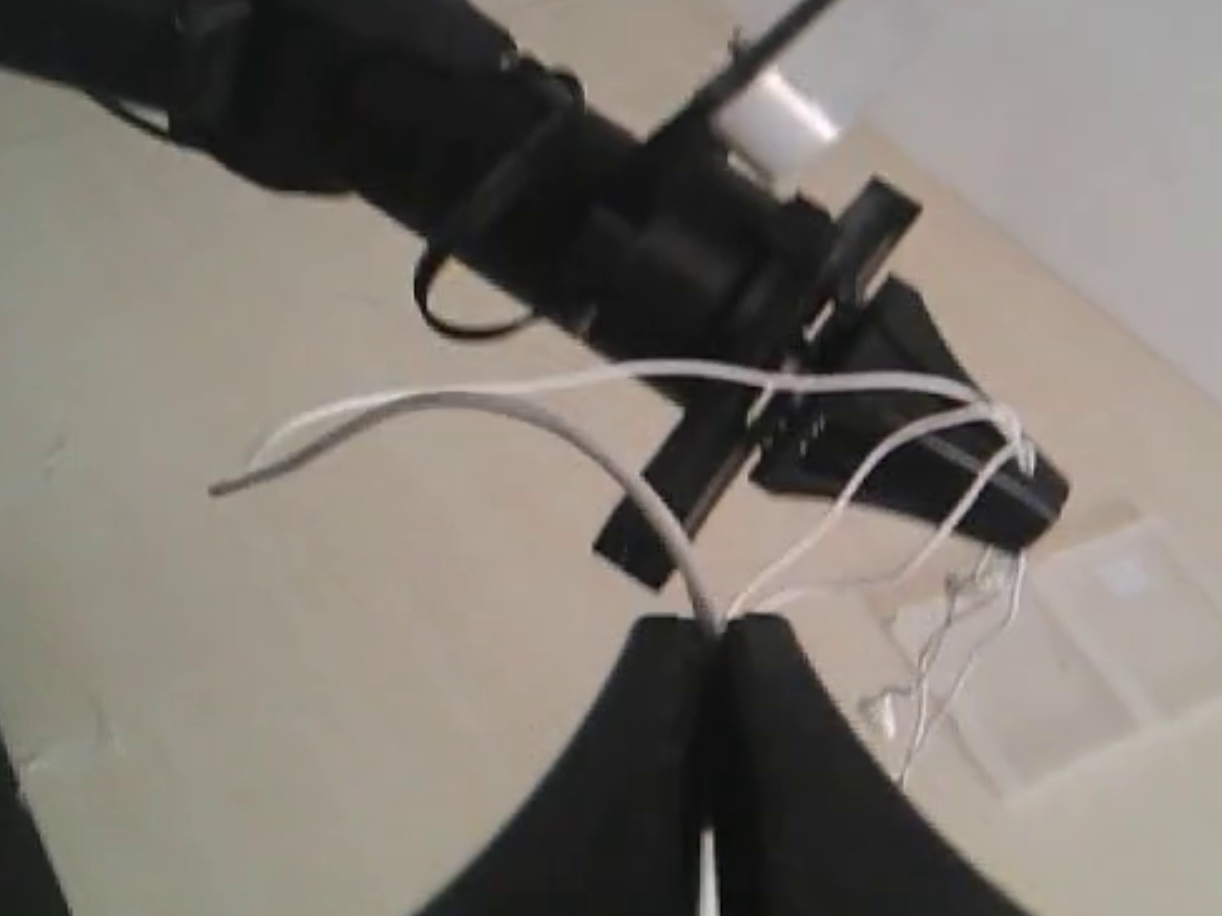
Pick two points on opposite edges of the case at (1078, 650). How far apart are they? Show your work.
Real span ≈ 10.2 cm
Endpoints: (1031, 574), (1132, 735)
Span in pixels = sqrt((1132 - 1031)^2 + (735 - 574)^2) = 190 px
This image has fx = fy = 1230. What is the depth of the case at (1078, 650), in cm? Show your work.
Depth = focal length * real span / span in pixels = 1230 * 10.2 / 190 = 66.0 cm
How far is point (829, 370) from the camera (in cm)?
33.8
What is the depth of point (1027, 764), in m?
0.635
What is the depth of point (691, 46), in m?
1.065
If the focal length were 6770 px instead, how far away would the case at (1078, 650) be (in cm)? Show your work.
Depth = focal length * real span / span in pixels = 6770 * 10.2 / 190 = 363.4 cm
